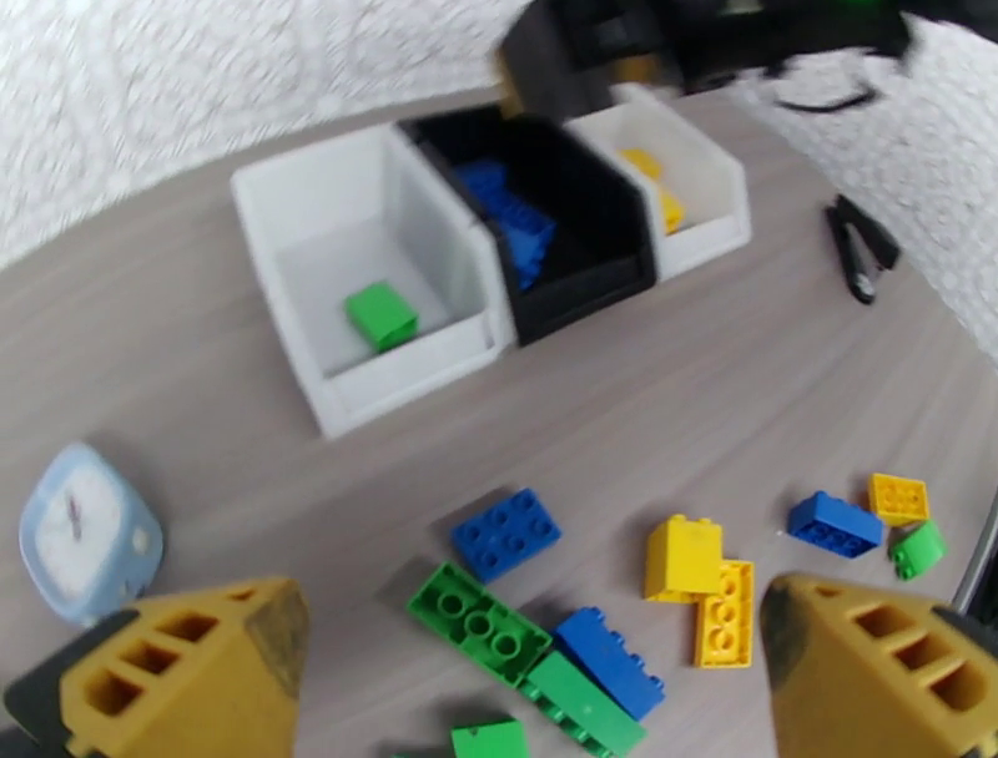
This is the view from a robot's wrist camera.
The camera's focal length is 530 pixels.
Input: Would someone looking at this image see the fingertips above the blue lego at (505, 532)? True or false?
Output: false
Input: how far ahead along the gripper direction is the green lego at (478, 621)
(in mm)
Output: 85
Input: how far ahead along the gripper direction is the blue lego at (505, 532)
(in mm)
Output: 125
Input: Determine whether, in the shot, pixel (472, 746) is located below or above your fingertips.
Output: below
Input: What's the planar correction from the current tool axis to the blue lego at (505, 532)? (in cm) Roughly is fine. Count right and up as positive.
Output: [-1, -11]
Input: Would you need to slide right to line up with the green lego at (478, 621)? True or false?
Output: false
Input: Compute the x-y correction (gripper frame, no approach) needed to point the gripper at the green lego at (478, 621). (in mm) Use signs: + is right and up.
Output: [-23, -129]
